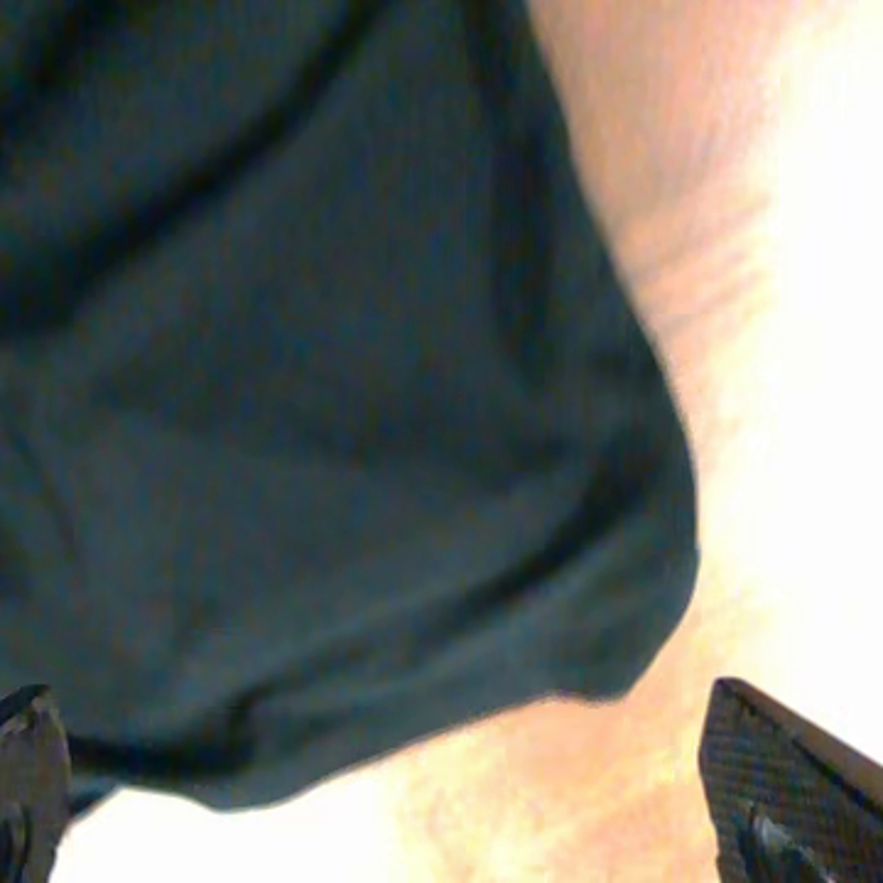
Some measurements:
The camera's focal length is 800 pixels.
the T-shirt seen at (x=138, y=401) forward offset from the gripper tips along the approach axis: 180 millimeters
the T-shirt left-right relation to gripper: left
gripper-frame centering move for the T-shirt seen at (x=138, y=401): left 86 millimeters, down 35 millimeters
